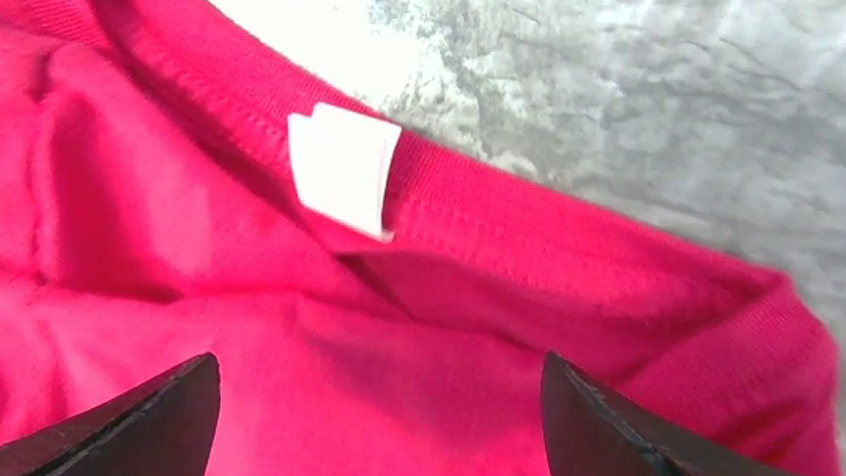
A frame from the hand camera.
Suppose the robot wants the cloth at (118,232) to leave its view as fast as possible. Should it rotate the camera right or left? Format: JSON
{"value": "right"}

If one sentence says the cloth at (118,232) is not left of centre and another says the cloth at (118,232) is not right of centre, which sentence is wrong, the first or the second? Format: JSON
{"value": "the first"}

